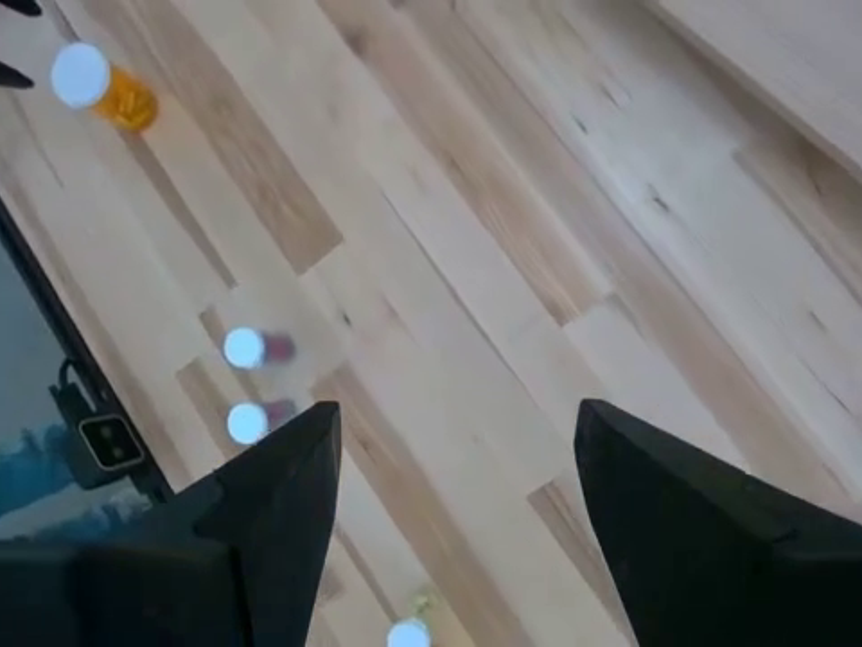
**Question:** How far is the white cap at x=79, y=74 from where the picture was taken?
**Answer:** Approximately 0.419 m.

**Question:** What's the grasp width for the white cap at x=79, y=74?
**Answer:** Approximately 0.045 m.

